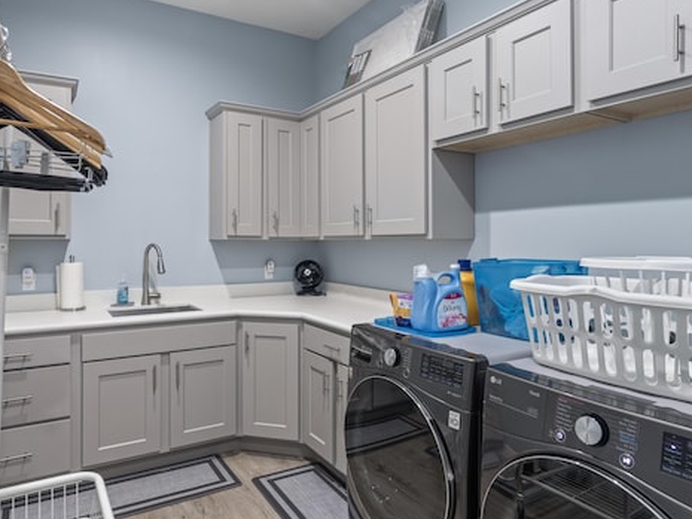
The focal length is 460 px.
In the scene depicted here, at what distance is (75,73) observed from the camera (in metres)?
2.68

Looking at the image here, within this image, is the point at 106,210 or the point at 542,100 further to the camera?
the point at 106,210

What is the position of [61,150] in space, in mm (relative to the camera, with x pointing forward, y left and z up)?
(924, 615, 235)

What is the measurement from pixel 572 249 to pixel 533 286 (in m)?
0.76

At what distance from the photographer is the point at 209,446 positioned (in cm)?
263

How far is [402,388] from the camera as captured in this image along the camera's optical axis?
63.7 inches

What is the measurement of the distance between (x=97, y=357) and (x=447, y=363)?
1747 millimetres

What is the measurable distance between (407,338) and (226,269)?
1942 millimetres

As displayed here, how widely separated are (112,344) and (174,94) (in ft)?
5.81

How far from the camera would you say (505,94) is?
75.6 inches

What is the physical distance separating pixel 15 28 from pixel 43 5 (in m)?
0.24

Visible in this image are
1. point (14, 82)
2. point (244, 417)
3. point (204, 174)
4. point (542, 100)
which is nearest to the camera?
point (14, 82)

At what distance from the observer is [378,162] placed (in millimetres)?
2587

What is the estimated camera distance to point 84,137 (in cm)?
84

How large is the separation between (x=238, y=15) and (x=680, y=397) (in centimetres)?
333

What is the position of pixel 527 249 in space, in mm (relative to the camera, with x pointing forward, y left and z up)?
(2189, -821, 50)

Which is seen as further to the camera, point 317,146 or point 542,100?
point 317,146

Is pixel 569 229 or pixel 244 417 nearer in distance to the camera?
pixel 569 229

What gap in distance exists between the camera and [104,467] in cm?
231

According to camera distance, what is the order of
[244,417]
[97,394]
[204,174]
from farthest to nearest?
[204,174]
[244,417]
[97,394]

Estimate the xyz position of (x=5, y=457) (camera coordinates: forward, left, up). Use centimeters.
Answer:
(200, 160, -93)

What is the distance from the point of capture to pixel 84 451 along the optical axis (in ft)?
7.19

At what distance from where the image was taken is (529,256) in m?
2.18
